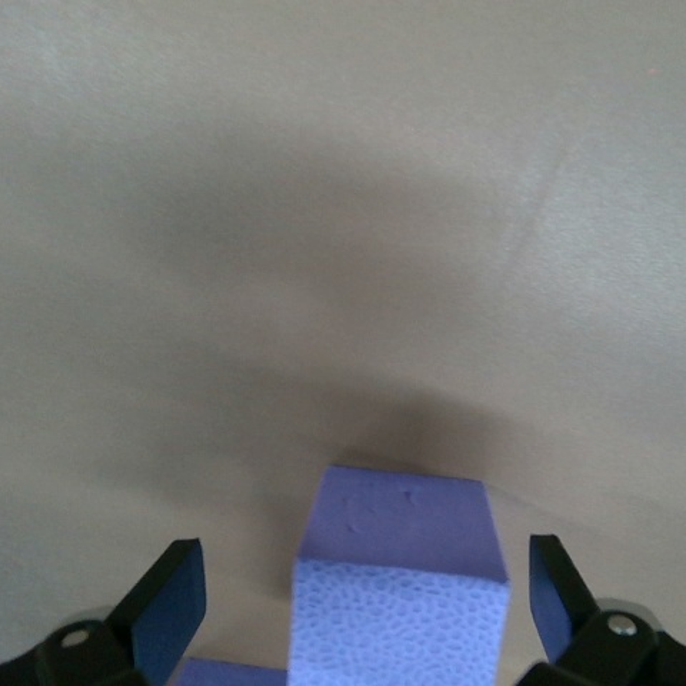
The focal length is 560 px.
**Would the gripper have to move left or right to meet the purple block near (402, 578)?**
right

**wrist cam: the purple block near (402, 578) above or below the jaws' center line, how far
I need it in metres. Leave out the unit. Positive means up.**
-0.005

